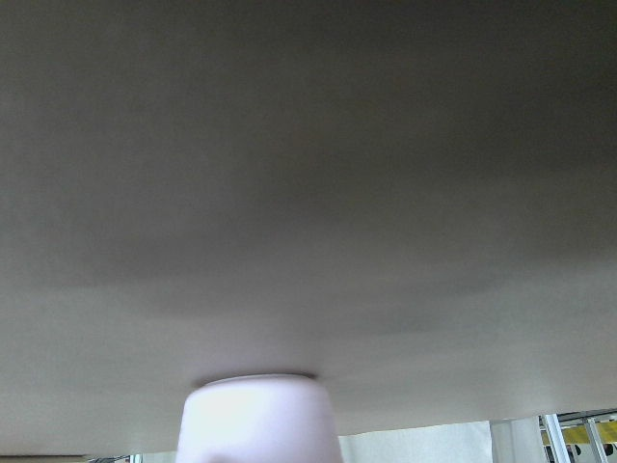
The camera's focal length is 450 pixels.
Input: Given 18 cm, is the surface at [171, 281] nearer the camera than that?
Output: Yes
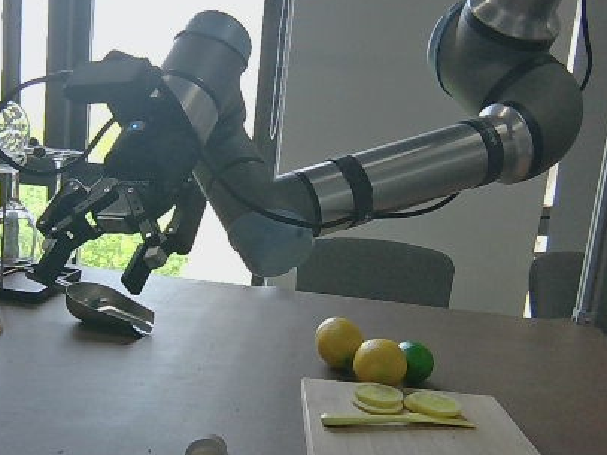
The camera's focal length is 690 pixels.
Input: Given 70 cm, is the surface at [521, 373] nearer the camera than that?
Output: No
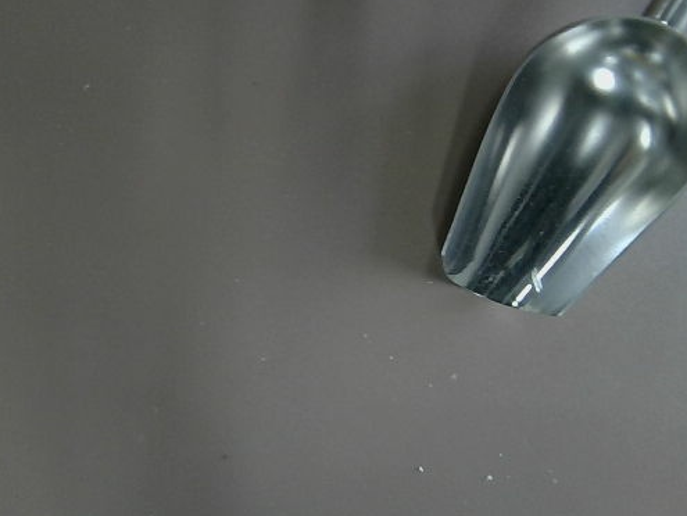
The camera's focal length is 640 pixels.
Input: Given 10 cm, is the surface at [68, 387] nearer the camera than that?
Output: No
